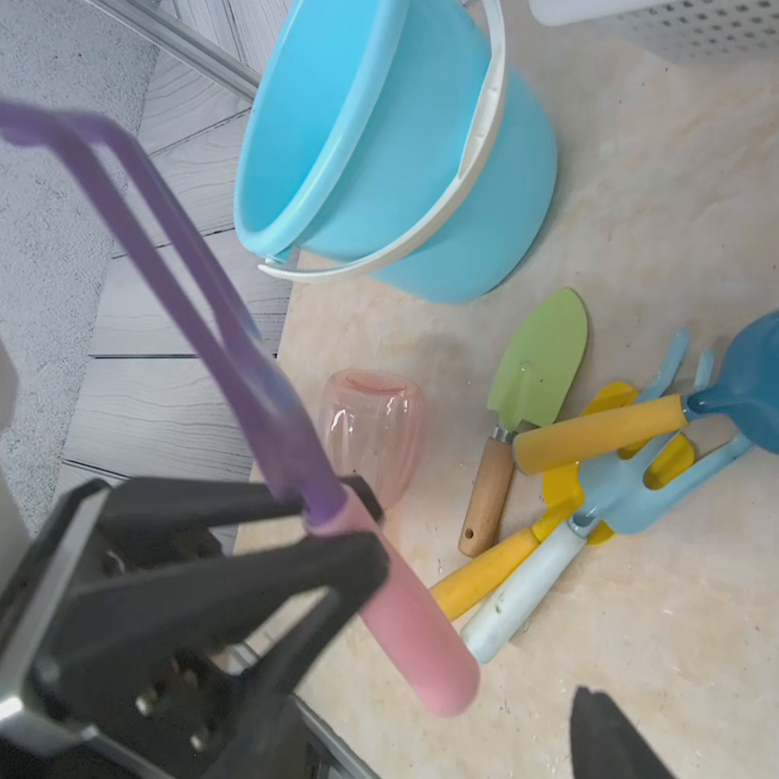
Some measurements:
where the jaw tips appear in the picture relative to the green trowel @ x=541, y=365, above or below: below
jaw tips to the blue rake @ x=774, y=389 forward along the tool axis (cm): 15.4
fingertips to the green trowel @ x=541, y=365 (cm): 27.6
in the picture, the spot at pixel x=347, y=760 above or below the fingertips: below
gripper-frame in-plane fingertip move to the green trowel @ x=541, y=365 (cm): right: 6.8, down: 4.5
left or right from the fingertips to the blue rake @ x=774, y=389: right
